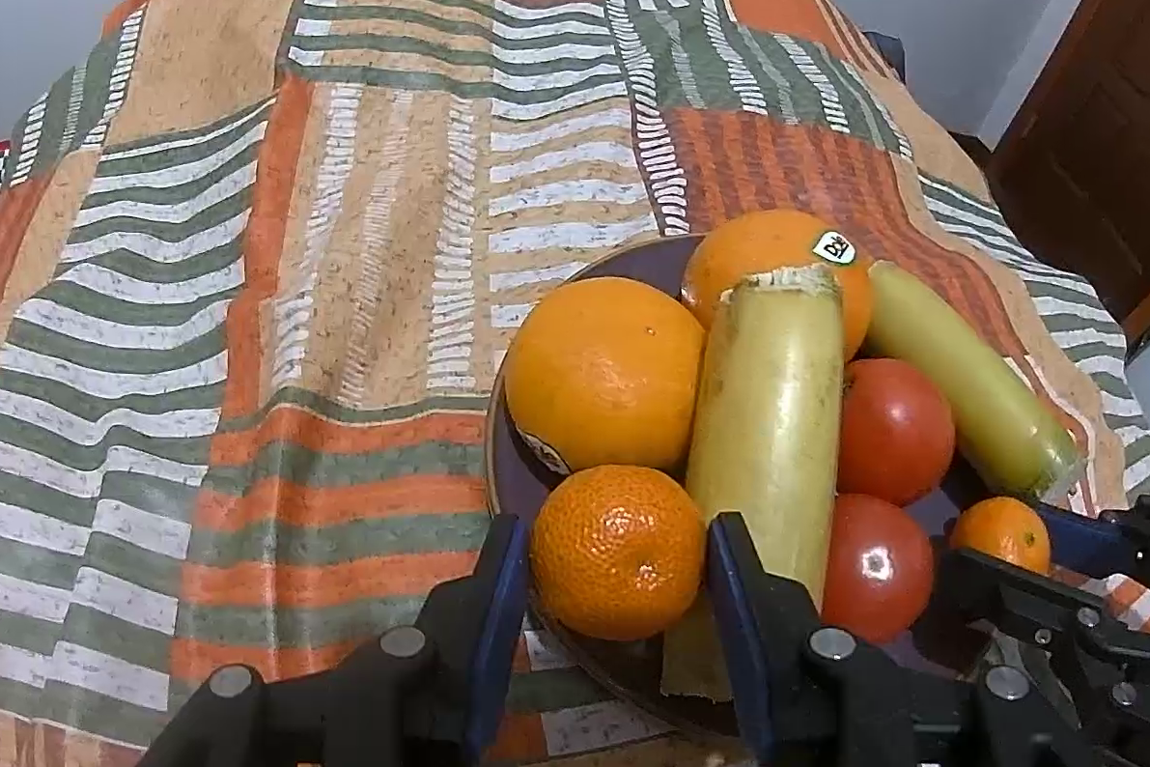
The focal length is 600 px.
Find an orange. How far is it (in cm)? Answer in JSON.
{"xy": [617, 548], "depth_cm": 10.6}
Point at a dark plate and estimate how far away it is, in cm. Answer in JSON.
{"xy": [520, 482], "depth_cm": 16.8}
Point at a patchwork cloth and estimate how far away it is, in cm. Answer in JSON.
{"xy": [177, 425], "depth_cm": 16.6}
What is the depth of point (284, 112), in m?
0.229
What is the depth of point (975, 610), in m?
0.134
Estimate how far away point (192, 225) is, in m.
0.213
